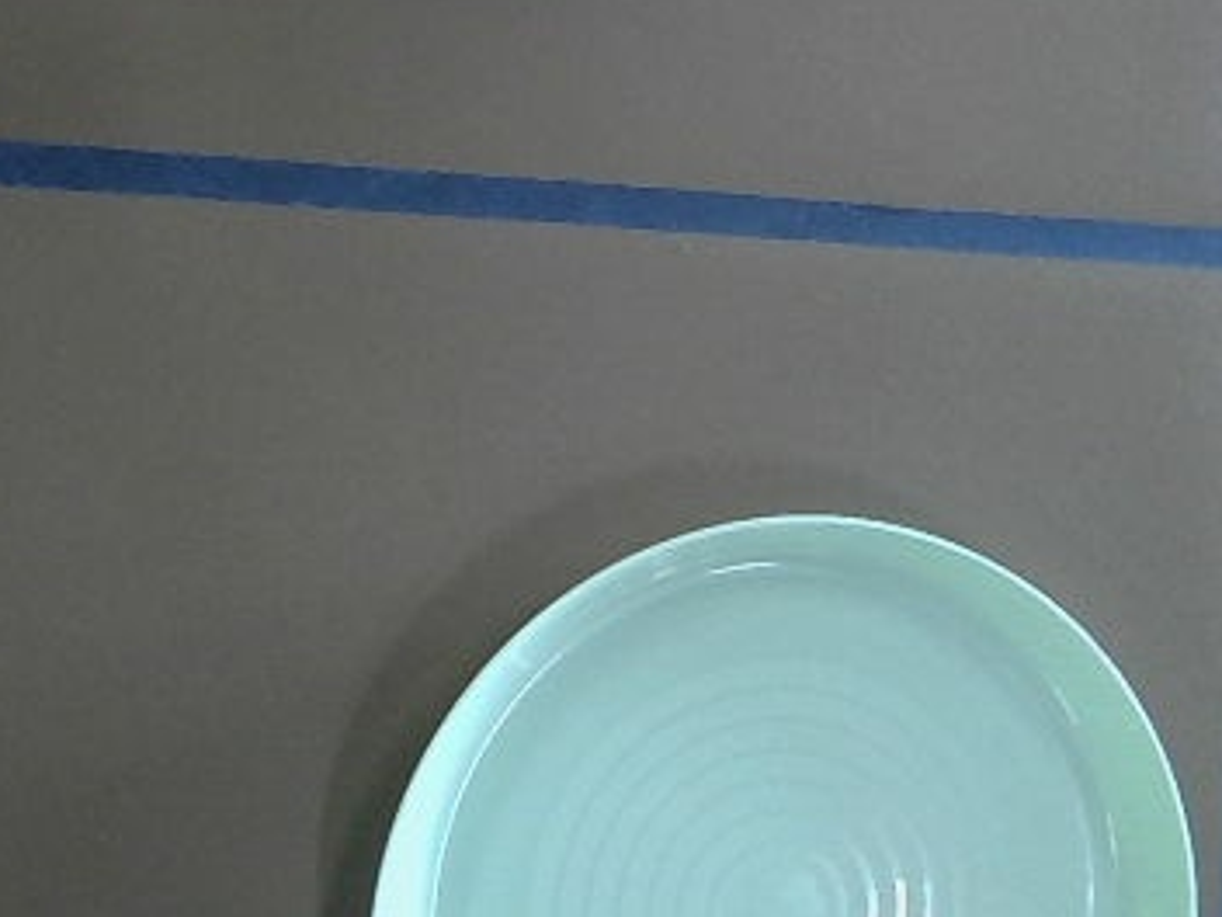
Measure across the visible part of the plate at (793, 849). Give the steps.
True size ≈ 18.3 cm
Opposite edges: (394, 831), (1185, 831)
Size in pixels = 1185 - 394 = 791 px
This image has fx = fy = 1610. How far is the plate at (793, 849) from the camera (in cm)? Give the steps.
Distance from the camera = focal length * true size / size in pixels = 1610 * 18.3 / 791 = 37.2 cm
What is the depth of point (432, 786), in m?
0.348
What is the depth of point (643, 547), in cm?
37.0
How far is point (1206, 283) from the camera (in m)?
0.392
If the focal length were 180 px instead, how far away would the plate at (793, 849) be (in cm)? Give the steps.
Distance from the camera = focal length * true size / size in pixels = 180 * 18.3 / 791 = 4.2 cm
